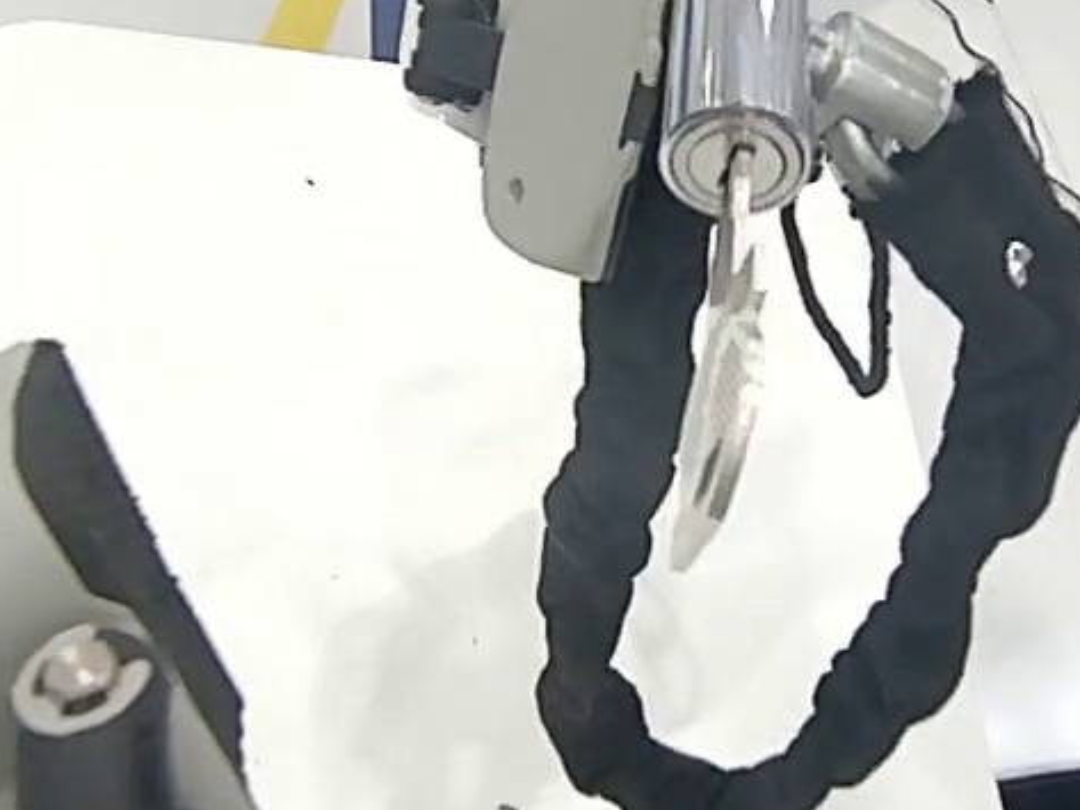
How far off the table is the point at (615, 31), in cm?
34 centimeters
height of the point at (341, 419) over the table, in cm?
0 centimeters
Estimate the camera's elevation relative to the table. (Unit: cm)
43 centimeters
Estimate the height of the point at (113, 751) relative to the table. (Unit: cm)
36 centimeters
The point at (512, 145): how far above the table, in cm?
32 centimeters
